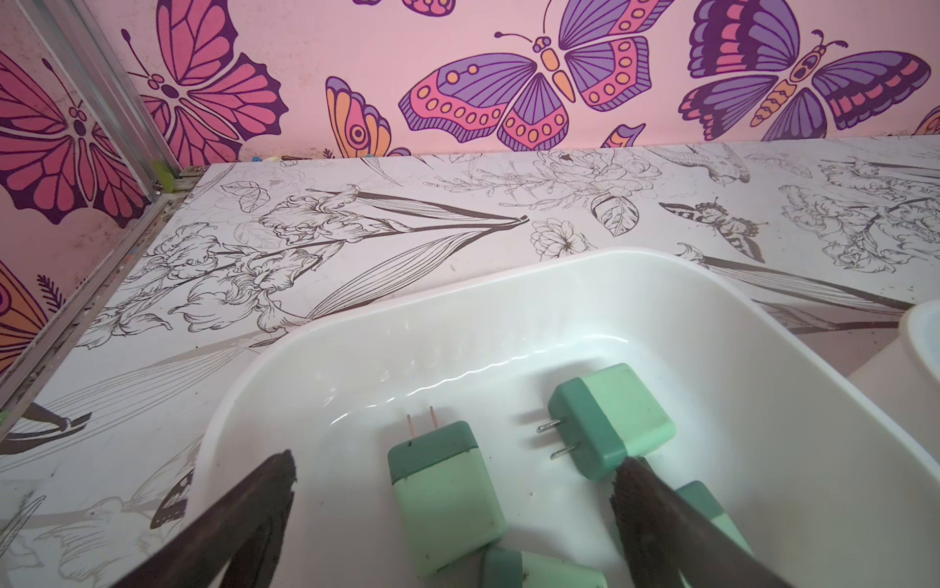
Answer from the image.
shift to point the gripper at the teal box @ column 442, row 486 = Left 0.5cm; down 4.8cm.
